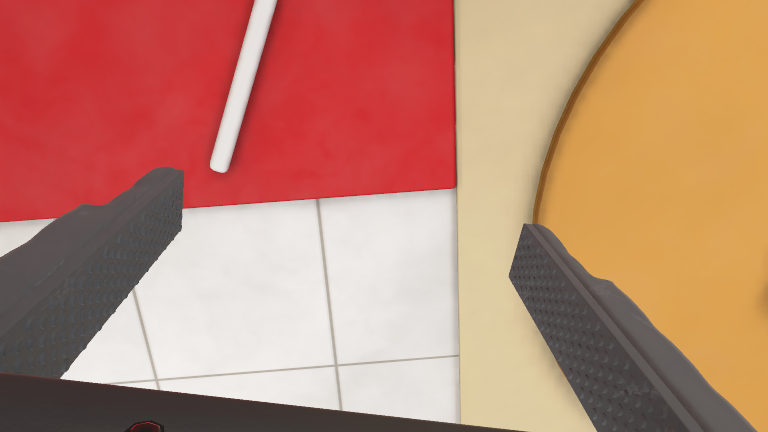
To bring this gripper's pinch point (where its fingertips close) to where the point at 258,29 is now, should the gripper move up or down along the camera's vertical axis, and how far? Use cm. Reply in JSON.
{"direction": "up", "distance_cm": 12.9}

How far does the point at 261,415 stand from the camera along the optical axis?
7.3 cm

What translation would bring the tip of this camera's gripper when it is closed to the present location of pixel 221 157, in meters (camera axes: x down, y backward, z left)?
(-0.046, -0.186, 0.107)

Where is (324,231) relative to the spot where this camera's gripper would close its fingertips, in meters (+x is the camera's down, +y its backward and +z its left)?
(0.009, -0.230, 0.037)

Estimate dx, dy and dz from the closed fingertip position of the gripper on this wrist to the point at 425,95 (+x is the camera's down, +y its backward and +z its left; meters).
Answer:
(-0.092, -0.187, -0.042)

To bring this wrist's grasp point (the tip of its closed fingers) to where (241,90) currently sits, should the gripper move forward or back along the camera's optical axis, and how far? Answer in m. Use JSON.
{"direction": "forward", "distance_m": 0.170}

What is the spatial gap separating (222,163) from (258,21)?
103 millimetres

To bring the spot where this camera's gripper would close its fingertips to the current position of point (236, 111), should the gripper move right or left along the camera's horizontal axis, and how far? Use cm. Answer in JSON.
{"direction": "left", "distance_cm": 9.3}

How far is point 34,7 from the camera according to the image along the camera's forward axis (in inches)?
14.27

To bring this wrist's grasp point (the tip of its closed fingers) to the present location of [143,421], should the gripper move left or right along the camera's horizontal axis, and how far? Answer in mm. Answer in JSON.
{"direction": "left", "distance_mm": 19}

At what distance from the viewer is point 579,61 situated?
39.4cm

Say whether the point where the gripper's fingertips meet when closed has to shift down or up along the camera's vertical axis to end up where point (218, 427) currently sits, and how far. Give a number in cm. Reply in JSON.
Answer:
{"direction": "down", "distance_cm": 2.3}

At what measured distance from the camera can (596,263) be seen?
0.435m

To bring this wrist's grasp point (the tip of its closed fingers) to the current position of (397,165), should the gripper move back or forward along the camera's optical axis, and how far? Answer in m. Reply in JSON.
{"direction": "forward", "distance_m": 0.204}

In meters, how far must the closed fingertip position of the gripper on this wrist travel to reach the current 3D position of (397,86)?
0.209

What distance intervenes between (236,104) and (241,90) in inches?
0.42

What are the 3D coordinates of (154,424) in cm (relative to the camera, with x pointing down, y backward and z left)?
(2.6, -6.8, 2.9)

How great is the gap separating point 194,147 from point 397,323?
222 millimetres

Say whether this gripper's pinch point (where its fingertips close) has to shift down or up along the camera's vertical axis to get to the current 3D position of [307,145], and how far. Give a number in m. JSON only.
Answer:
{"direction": "up", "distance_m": 0.056}

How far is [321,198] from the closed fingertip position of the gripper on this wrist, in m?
0.217
